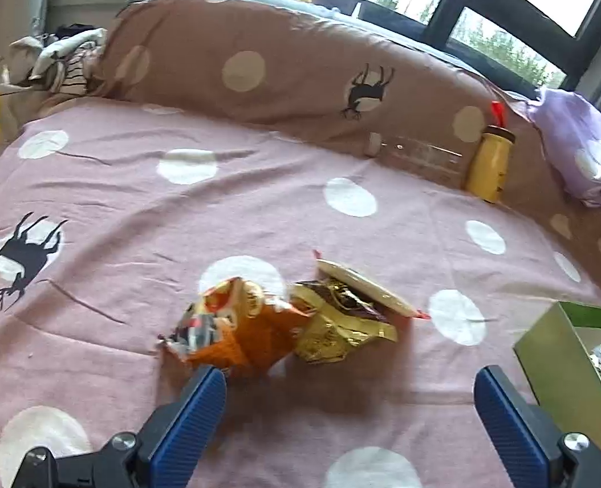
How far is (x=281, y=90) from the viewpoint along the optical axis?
1.728ft

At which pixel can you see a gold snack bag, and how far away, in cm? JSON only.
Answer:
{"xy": [348, 322], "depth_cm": 22.3}

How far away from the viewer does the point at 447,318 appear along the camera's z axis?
0.987ft

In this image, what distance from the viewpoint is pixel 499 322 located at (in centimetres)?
31.6

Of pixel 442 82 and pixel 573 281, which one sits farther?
pixel 442 82

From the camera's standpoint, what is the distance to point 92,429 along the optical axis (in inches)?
6.21

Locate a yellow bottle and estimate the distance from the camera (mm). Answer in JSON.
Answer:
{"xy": [493, 160], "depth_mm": 537}

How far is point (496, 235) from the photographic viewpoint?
456 mm

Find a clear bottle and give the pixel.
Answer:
[416,151]

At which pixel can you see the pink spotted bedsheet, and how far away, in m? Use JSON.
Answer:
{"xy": [137, 223], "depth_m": 0.282}

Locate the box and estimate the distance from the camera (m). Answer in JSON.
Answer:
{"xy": [559, 354], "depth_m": 0.233}

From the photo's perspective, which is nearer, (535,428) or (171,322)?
(535,428)

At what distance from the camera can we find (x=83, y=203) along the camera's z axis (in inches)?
11.30

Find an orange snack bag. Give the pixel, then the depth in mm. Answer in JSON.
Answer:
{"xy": [234, 331], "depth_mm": 194}

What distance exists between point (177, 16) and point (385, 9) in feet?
2.912

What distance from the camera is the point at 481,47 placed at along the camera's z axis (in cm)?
107.0

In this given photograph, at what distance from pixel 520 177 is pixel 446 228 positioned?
288 mm

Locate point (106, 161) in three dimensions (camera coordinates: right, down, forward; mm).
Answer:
(-217, -95, 339)

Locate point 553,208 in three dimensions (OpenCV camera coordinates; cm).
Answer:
(52.2, -8.7, 59.3)

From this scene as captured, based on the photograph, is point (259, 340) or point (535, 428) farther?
point (259, 340)

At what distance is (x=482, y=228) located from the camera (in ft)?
1.502

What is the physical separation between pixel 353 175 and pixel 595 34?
1.441 m

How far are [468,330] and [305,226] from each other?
0.191 meters
